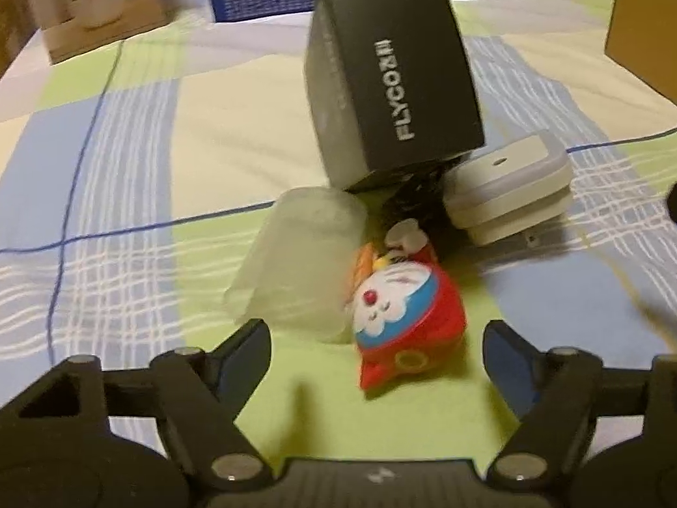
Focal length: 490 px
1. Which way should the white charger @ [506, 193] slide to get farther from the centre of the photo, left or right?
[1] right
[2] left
1
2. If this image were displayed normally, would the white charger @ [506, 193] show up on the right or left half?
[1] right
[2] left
1
